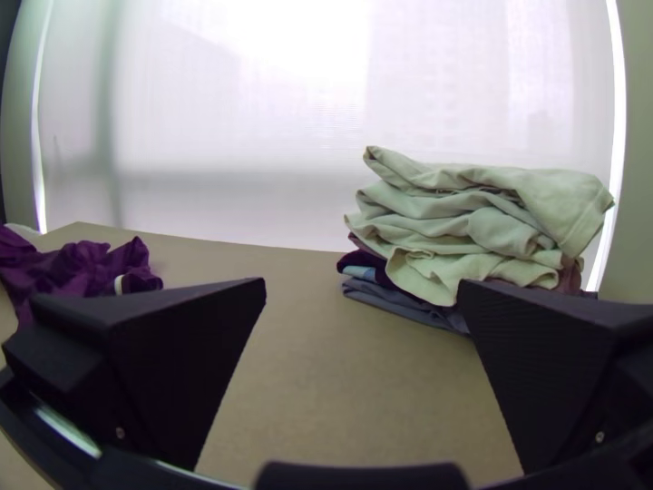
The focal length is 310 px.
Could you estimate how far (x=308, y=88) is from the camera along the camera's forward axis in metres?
0.581

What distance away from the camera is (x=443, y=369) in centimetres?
26.7

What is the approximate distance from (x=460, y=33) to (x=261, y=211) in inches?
22.88

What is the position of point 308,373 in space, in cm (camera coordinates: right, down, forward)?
(-1.9, 12.2, 27.8)

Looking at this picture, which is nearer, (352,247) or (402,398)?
(402,398)

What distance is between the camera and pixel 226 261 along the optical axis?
0.535 m

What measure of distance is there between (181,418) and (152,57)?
87.5 cm

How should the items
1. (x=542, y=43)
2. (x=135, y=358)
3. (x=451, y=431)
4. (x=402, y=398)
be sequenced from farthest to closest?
(x=542, y=43), (x=402, y=398), (x=451, y=431), (x=135, y=358)

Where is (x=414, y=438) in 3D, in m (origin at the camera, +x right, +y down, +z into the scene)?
(0.060, 0.149, 0.196)

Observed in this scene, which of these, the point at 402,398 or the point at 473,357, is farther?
the point at 473,357

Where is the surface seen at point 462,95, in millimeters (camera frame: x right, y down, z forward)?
(269, -295, 526)

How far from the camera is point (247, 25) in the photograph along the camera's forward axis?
21.70 inches

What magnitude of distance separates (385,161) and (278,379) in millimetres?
285

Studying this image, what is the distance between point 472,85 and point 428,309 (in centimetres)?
46.1

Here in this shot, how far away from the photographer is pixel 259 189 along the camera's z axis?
26.73 inches

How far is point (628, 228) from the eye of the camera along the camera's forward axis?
477 mm

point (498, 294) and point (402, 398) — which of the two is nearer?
point (498, 294)

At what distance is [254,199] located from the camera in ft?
2.260

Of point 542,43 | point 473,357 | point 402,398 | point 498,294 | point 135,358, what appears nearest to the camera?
point 135,358

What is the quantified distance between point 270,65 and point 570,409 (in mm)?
697

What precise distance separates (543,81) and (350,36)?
1.400 feet

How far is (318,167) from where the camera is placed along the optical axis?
0.637m

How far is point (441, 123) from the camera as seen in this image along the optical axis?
557 mm
